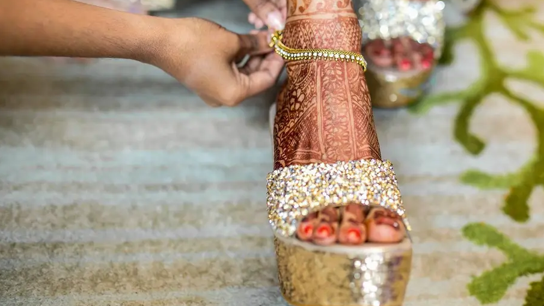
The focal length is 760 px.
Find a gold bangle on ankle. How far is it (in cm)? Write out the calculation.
Position in the image: (314, 53)
Endpoints: (269, 45), (367, 63)
Apparent span = sqrt((367 - 269)^2 + (63 - 45)^2) = 100 px
True span: about 7.7 cm
Depth = focal length * true span / apparent span = 760 * 7.7 / 100 = 58.5 cm
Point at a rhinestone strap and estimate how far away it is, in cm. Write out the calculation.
Position in the image: (329, 189)
Endpoints: (266, 198), (395, 181)
Apparent span = sqrt((395 - 266)^2 + (198 - 181)^2) = 130 px
True span: about 9.0 cm
Depth = focal length * true span / apparent span = 760 * 9.0 / 130 = 52.6 cm
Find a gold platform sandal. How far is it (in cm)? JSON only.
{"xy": [336, 189], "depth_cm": 52.0}
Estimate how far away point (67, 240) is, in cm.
59.4
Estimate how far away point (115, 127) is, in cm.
69.1
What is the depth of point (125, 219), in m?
0.61
